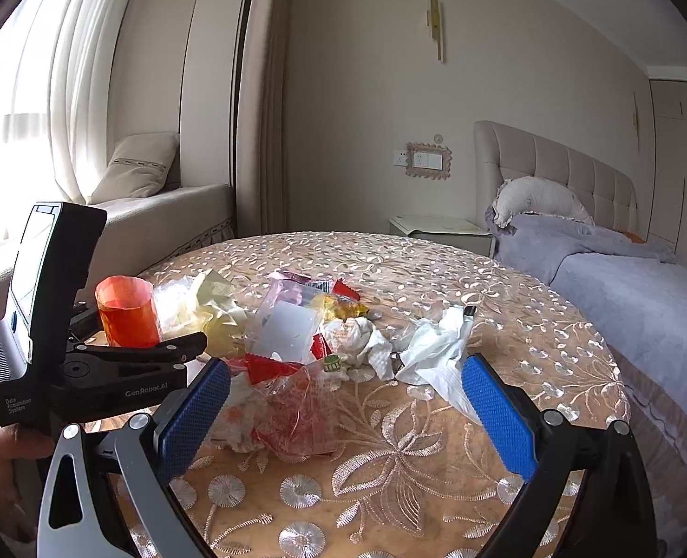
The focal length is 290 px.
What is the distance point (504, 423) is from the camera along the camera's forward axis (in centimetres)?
7.3

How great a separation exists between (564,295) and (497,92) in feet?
4.211

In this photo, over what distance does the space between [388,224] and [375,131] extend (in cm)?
52.4

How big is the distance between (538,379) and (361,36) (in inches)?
66.97

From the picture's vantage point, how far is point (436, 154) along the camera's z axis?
142.9 centimetres

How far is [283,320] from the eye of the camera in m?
0.281

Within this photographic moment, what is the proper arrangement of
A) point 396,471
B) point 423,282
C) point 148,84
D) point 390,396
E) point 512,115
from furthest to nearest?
point 512,115 → point 148,84 → point 423,282 → point 390,396 → point 396,471

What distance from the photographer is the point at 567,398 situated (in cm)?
18.3

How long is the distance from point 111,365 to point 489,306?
1.344ft

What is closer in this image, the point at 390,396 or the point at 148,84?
the point at 390,396

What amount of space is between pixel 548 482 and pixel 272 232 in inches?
46.16

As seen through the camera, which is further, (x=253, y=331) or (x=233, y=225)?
(x=233, y=225)

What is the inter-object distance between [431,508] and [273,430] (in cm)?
10.7

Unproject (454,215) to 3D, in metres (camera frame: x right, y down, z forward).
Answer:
(0.647, -0.373, 1.557)

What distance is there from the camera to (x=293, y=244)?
618 millimetres

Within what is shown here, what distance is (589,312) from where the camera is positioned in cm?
68.2

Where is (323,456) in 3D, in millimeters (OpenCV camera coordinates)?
(-14, 116, 160)

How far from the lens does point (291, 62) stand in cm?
117.5

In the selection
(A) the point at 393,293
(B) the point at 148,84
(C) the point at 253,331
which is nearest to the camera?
(C) the point at 253,331

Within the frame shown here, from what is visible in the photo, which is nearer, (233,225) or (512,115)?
(233,225)

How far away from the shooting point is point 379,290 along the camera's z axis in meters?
0.403

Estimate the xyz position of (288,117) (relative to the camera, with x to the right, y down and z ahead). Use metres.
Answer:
(-0.289, -0.840, 1.299)

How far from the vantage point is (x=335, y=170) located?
4.717ft
